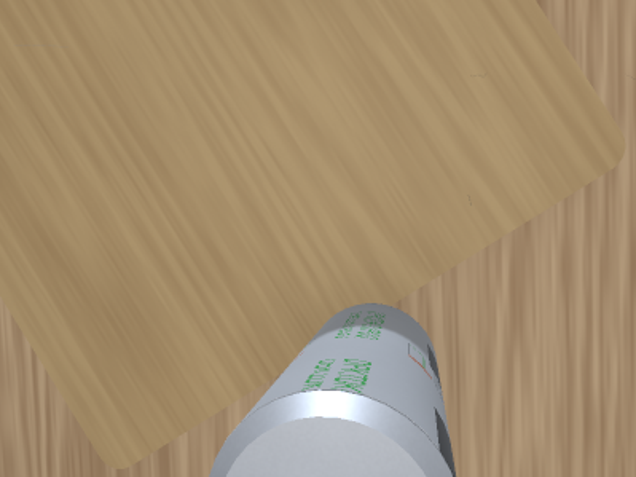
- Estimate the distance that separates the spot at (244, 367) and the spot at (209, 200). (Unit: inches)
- Best guess: 2.9 inches.
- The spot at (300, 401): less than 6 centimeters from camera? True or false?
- false
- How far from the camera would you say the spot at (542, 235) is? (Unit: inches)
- The camera is 9.3 inches from the spot at (542, 235).
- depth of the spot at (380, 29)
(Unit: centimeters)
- It's 24.1 centimeters away.
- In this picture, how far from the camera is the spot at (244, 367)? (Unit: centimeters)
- Its depth is about 25.5 centimeters.
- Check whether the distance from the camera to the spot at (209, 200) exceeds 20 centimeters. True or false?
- true
